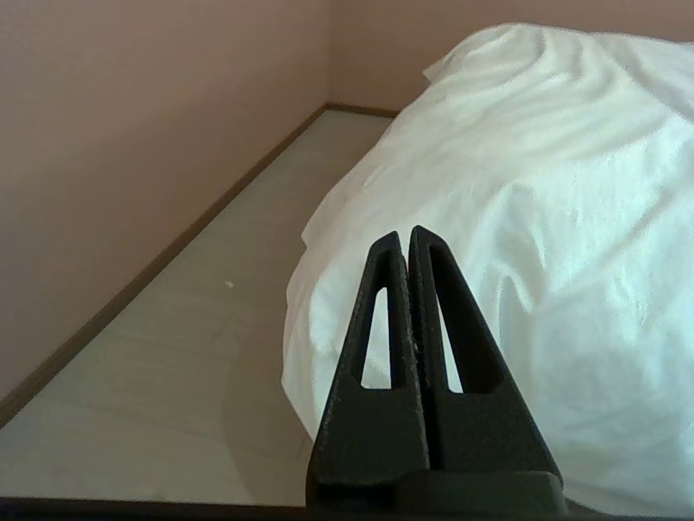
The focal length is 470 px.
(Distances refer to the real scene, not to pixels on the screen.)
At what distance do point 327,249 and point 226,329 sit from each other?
2.342ft

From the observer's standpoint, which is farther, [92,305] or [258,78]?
[258,78]

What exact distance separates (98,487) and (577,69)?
3.882ft

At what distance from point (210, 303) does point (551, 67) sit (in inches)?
37.40

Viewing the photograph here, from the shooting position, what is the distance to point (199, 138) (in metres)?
1.414

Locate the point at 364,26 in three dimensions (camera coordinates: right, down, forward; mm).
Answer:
(101, -1201, 2428)

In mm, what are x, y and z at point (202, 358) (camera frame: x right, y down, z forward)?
(-315, 219, 1052)

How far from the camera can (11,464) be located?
83.6 centimetres

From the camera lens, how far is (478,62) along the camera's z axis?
1055 millimetres

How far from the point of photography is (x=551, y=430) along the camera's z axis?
0.423m

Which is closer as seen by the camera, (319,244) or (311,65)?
(319,244)

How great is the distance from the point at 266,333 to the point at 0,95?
0.673 m

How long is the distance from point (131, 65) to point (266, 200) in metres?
0.661

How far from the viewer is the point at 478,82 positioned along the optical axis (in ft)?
2.805

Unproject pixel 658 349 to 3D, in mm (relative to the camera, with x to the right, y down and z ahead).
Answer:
(266, 76, 383)

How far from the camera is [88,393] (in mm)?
963

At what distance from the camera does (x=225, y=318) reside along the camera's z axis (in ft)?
3.815

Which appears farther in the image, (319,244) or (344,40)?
(344,40)

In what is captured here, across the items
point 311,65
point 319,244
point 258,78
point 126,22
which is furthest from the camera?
point 311,65

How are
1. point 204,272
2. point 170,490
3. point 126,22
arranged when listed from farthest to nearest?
point 204,272, point 126,22, point 170,490

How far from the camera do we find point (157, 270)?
1298 millimetres

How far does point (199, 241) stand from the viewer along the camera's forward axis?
4.723 ft

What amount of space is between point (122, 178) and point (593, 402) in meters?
1.073
